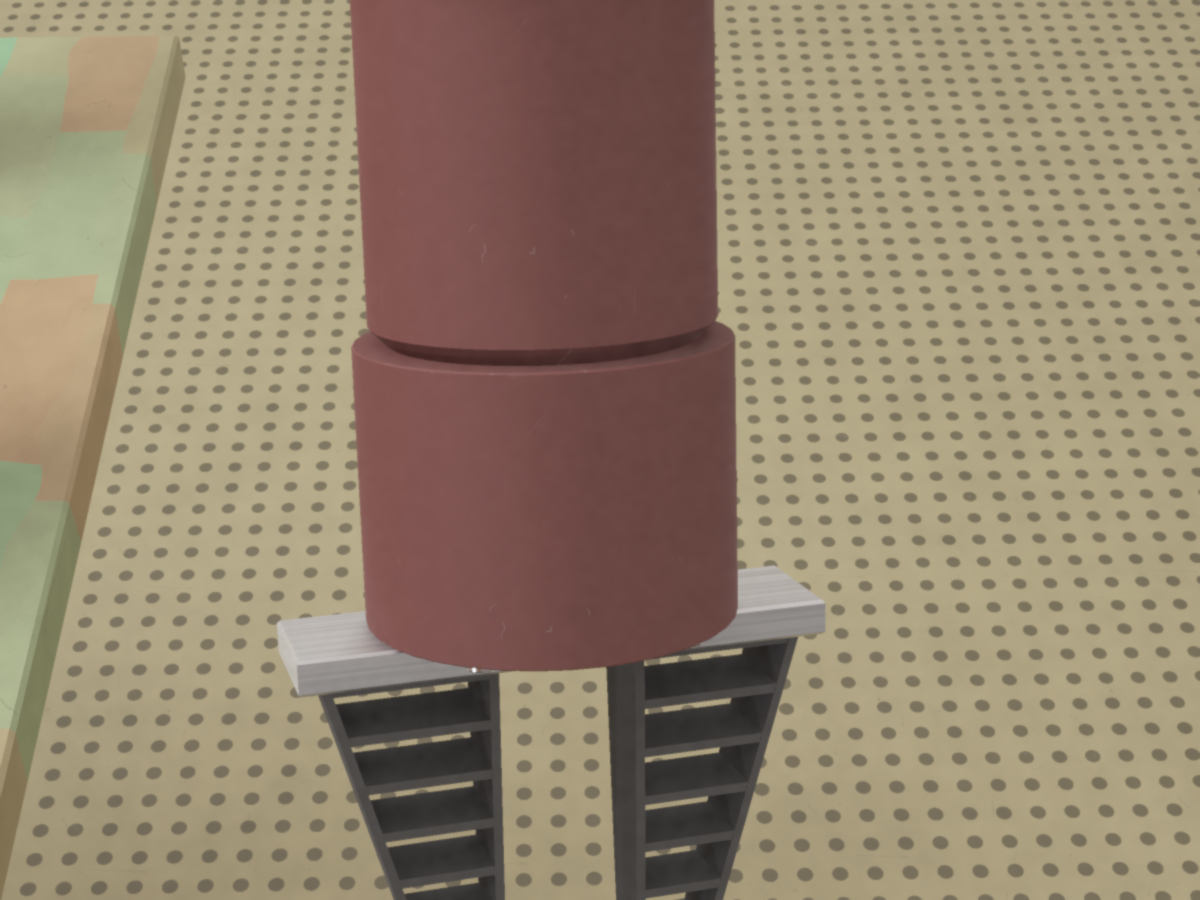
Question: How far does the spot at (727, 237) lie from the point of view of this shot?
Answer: 91.7 inches.

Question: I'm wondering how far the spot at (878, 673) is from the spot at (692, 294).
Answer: 62.5 inches.

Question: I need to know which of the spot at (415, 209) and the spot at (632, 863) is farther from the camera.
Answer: The spot at (632, 863).

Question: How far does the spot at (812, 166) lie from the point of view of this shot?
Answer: 95.6 inches.

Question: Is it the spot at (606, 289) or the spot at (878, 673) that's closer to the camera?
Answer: The spot at (606, 289).

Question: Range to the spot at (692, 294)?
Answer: 12.2 inches.

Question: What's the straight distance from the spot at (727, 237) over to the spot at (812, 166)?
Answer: 6.9 inches.

